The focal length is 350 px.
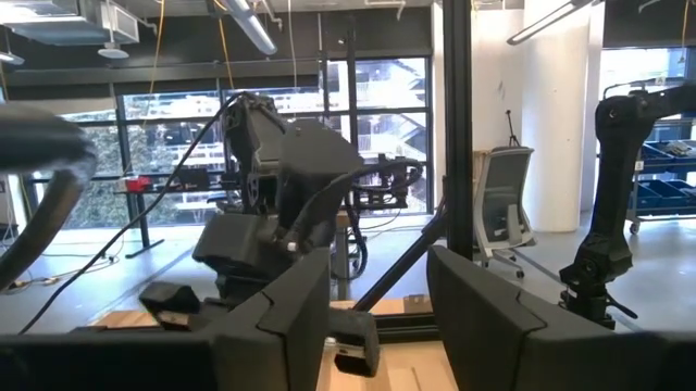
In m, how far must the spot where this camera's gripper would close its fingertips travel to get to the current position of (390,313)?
0.640

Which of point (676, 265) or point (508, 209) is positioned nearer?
point (508, 209)

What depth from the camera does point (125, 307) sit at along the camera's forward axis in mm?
2785

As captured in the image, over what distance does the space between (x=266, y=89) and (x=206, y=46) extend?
901 mm

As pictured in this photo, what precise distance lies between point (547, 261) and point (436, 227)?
10.800 ft

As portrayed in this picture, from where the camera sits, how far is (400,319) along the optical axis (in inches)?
26.66

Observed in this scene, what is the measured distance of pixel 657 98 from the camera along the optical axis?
0.574 meters

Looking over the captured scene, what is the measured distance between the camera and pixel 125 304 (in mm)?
2848

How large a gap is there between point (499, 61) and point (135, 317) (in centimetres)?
461.3

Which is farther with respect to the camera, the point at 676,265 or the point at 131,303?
the point at 676,265

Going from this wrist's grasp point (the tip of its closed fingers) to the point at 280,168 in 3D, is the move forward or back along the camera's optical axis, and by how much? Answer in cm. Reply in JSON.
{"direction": "forward", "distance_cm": 15.2}

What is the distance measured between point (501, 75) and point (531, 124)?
697mm

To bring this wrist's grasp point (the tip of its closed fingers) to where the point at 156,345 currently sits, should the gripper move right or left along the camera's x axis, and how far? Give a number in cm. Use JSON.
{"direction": "left", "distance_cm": 2.9}

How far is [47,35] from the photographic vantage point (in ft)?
13.118

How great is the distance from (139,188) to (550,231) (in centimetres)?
493.7

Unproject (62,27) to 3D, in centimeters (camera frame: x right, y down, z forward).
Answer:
(-315.1, -187.7, 381.4)

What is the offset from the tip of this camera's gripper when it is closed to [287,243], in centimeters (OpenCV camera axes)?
(-5.3, 1.2, 13.3)

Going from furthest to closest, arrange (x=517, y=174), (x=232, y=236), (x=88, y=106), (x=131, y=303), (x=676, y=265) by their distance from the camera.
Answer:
(x=88, y=106) → (x=676, y=265) → (x=131, y=303) → (x=517, y=174) → (x=232, y=236)

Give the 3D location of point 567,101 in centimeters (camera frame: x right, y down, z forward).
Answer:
(244.4, -109.7, 393.0)

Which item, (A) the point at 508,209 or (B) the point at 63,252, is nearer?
(A) the point at 508,209

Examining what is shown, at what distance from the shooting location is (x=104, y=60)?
433.6cm

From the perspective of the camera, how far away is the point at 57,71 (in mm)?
4322

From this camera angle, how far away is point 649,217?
411.6 cm

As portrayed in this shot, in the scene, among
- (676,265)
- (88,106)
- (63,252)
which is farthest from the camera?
(88,106)

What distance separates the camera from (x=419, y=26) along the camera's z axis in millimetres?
4519

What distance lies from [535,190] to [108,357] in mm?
4810

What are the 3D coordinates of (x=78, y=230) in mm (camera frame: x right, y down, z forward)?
(-3495, 413, 4482)
